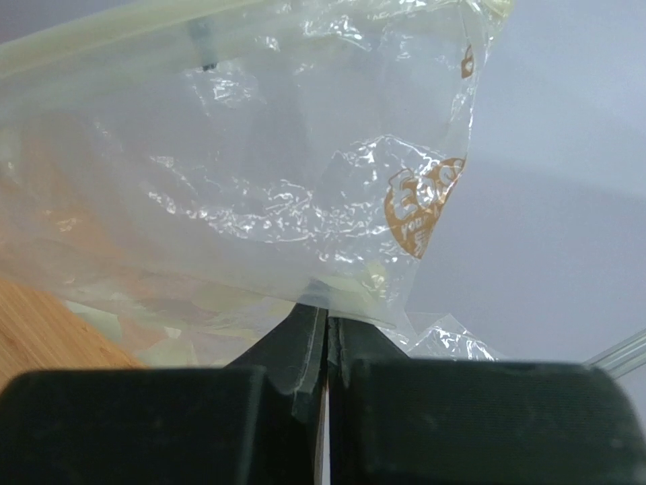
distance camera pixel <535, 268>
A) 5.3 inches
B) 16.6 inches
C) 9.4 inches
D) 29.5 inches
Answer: D)
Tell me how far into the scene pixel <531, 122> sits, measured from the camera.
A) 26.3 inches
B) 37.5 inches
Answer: A)
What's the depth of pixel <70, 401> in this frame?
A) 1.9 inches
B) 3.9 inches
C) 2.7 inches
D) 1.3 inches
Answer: D)
